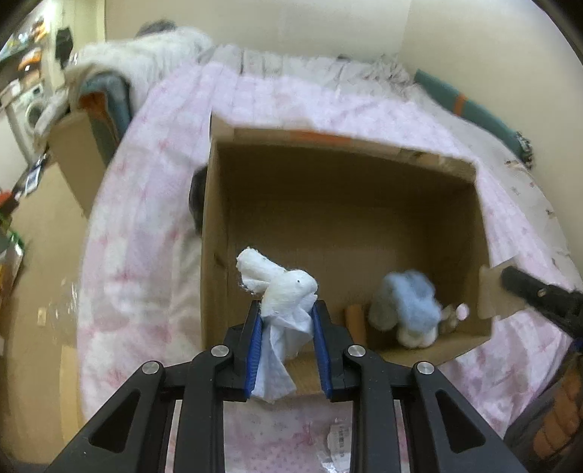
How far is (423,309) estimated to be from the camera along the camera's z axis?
18.8cm

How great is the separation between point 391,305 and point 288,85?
2.460 ft

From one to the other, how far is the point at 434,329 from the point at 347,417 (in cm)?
12.7

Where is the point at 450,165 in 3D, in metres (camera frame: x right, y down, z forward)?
(0.216, -0.099, 0.250)

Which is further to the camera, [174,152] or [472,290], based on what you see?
[174,152]

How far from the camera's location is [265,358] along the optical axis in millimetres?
97

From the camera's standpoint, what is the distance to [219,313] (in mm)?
177

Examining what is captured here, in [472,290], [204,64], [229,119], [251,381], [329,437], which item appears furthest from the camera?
[204,64]

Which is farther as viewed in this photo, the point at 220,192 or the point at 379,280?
the point at 379,280

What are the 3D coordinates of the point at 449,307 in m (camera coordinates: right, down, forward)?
(0.194, 0.084, 0.225)

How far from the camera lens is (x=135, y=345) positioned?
17.9 centimetres

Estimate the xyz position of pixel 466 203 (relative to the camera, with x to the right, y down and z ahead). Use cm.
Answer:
(21.1, -4.2, 22.0)

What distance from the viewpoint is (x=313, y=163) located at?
195 millimetres

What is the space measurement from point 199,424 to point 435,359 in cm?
20.2

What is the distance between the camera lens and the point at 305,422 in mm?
167

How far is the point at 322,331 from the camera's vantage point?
9.1 centimetres

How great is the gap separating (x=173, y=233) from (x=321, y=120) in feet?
1.40

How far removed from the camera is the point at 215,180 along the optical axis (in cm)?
16.5

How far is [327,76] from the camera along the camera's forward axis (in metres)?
0.91

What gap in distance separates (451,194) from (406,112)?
2.360 ft

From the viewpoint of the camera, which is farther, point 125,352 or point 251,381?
point 125,352

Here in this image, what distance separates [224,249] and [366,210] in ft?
0.58

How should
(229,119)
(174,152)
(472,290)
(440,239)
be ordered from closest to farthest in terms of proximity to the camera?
(472,290)
(440,239)
(174,152)
(229,119)
